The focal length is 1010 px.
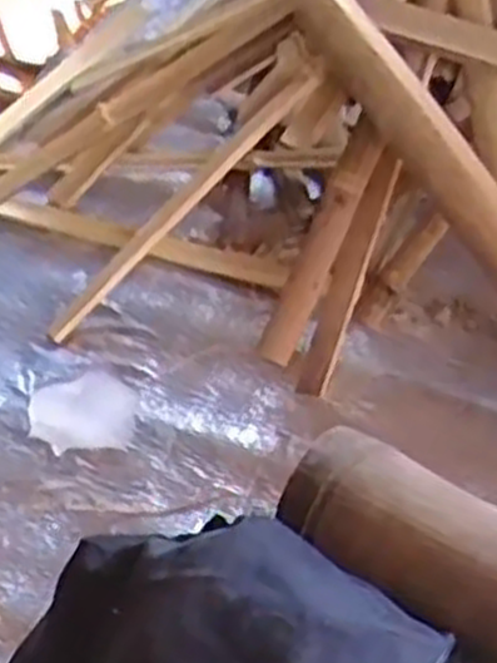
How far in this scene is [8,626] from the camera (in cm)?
78.7

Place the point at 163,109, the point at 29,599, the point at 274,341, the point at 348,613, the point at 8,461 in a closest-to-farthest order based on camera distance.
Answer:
1. the point at 348,613
2. the point at 29,599
3. the point at 8,461
4. the point at 274,341
5. the point at 163,109

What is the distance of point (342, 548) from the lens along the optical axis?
69.5cm

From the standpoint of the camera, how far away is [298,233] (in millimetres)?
1071

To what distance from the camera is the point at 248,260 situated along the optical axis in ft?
3.414

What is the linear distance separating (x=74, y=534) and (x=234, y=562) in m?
0.251

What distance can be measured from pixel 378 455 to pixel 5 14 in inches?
62.40

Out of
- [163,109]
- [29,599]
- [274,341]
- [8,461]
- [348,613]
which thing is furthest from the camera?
[163,109]

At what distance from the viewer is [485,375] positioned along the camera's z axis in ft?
2.960

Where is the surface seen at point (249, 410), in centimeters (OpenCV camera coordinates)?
(0.1, 7.1, 89.5)

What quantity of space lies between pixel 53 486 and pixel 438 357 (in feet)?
1.191

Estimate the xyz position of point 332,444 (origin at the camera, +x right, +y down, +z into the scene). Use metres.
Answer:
(0.063, 0.084, 0.746)

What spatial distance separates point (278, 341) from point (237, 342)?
47 mm

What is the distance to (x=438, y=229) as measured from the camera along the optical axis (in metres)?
0.931

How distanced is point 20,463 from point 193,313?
0.734ft

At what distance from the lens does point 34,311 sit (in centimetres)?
102.1

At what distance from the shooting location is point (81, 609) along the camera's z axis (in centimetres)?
70.1

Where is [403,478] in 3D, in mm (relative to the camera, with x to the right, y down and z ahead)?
(112, 105, 714)

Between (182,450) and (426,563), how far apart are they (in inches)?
10.95

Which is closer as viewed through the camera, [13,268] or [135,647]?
[135,647]

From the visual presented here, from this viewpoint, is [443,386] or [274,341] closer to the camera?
[443,386]

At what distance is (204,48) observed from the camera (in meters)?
1.059

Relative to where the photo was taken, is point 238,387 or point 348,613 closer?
point 348,613
